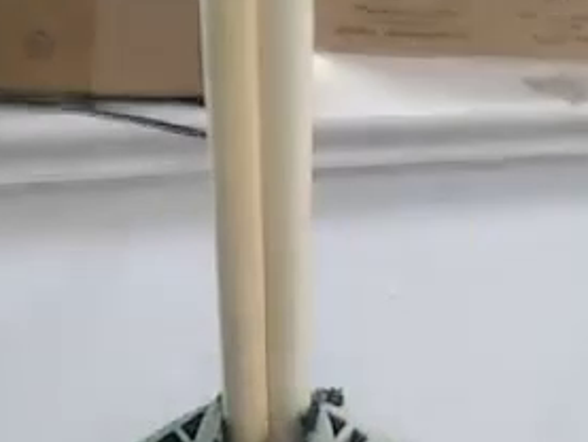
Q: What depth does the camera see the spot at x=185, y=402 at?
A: It's 46.7 centimeters away.
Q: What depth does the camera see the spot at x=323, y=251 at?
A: It's 46.3 centimeters away.
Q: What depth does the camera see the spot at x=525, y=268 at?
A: It's 51.9 centimeters away.
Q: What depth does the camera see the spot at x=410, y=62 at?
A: It's 47.3 centimeters away.
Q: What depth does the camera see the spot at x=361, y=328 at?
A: It's 49.2 centimeters away.
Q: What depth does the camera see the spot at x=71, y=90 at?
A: It's 35.3 centimeters away.
